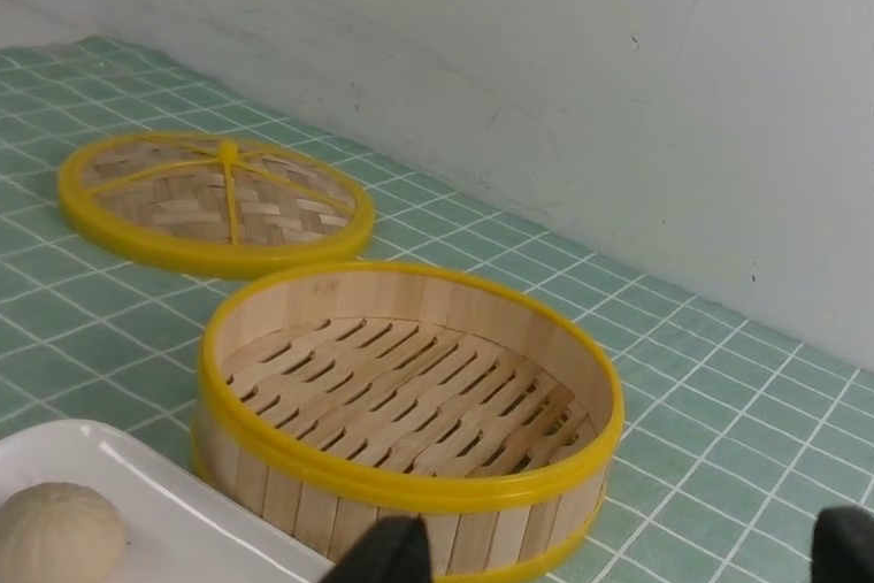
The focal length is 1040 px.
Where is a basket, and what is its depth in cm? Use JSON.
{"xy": [407, 483], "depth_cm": 46.5}
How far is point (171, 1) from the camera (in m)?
1.070
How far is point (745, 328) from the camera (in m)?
0.852
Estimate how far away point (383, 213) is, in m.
0.883
